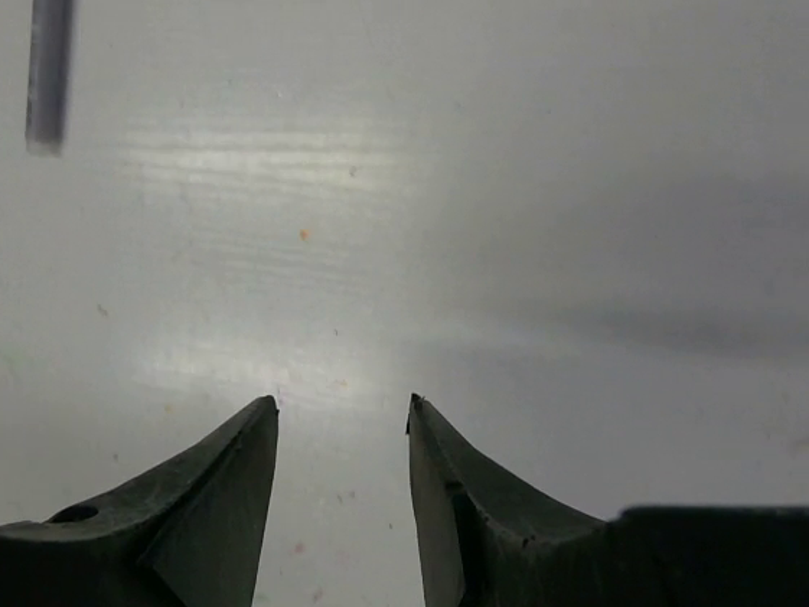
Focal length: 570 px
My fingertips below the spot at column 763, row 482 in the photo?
No.

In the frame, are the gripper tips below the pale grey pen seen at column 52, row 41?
Yes.

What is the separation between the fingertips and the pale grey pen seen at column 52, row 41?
Estimated at 21.0 cm.

